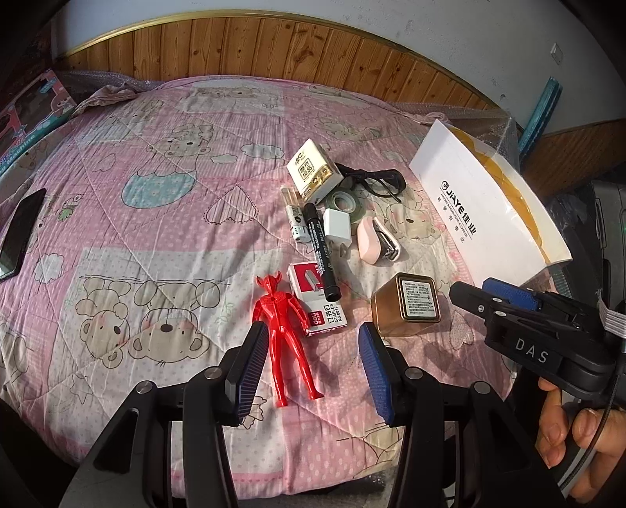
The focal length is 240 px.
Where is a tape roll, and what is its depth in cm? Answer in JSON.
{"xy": [344, 201], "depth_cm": 30.9}
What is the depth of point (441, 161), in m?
0.333
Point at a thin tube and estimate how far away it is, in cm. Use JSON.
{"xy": [294, 215], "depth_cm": 26.4}
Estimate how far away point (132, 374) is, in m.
0.146
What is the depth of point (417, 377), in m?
0.073
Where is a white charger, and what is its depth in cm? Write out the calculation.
Pixel: (339, 227)
Opposite edges: (334, 209), (340, 249)
Apparent span = √((340 - 334)² + (249 - 209)²) = 40 px
Actual span ≈ 4.7 cm
Depth = focal length × actual span / apparent span = 240 × 4.7 / 40 = 28.2 cm
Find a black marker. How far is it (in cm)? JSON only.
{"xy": [321, 250], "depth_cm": 23.0}
